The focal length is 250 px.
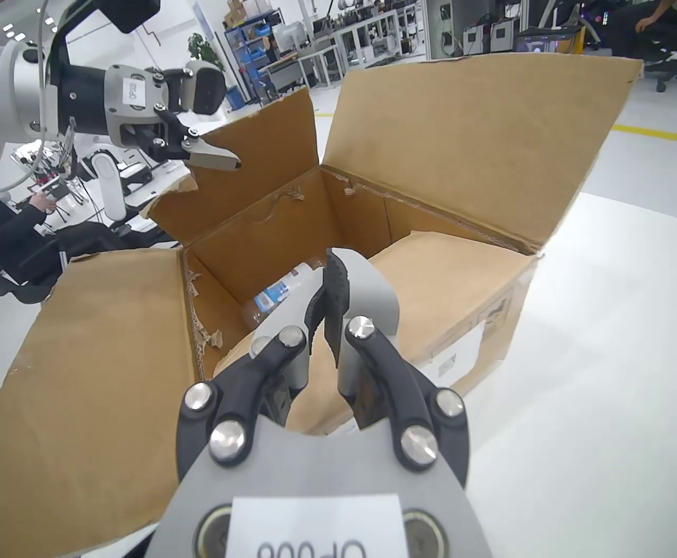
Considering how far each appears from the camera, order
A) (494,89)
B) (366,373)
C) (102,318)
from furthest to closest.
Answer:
(102,318)
(494,89)
(366,373)

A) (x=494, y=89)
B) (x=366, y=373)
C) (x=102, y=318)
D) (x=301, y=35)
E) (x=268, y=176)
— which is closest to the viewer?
(x=366, y=373)

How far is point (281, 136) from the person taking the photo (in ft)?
1.024

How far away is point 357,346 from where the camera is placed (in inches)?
3.14

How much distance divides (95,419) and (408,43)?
5.867m

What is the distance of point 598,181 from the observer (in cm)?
116.7

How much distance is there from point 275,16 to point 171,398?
6.354m

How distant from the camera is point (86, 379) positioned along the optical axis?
0.158 m

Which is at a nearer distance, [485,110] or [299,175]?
[485,110]

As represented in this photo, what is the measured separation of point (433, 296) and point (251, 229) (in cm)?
27.2

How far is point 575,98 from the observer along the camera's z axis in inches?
5.37

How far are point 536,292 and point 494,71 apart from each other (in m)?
0.249

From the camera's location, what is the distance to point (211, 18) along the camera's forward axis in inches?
168.11

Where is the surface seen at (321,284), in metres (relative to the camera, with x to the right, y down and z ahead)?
(-0.003, 0.006, 0.114)

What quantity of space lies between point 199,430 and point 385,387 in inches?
1.91

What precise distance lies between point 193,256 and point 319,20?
578.7cm

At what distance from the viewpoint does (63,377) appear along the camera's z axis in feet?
0.511

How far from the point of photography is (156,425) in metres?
0.142

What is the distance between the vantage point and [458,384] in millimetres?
211

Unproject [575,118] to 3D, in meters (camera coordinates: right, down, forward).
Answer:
(0.149, -0.091, 0.137)

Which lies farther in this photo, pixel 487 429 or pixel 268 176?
pixel 268 176

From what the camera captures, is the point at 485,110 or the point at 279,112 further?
the point at 279,112

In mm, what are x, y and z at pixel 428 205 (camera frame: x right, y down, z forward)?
(88, -57, 222)
